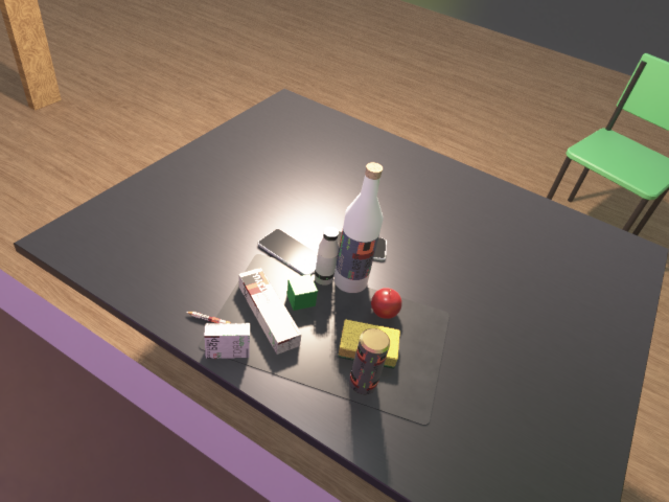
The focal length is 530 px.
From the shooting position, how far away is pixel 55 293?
2105 mm

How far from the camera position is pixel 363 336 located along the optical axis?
0.905 meters

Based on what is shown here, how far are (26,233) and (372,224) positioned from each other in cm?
190.7

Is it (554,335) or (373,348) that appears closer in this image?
(373,348)

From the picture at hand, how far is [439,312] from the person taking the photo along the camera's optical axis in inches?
45.26

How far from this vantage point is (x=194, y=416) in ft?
0.966

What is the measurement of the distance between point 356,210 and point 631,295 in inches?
28.67

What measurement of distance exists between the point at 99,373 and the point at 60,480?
33.0 centimetres

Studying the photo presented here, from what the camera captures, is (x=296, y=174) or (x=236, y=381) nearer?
(x=236, y=381)

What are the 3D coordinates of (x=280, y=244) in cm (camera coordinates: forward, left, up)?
(123.0, 12.4, 1.6)

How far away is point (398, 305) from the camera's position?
1087 mm

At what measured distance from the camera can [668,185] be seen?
2404 millimetres

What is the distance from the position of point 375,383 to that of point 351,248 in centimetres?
27.1

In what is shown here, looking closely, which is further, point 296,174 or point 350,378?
point 296,174

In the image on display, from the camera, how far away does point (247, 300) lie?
110.1cm

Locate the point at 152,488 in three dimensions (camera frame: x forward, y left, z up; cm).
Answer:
(37.5, 12.8, -16.7)

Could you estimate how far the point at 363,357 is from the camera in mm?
906
